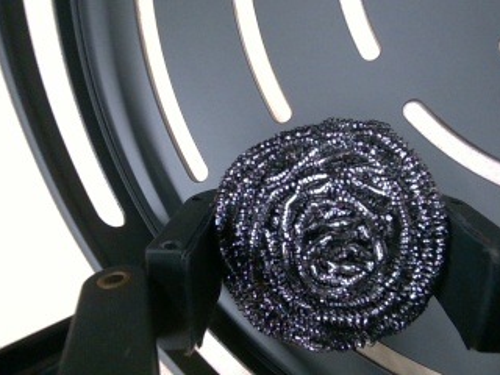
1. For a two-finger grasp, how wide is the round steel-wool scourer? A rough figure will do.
2 in
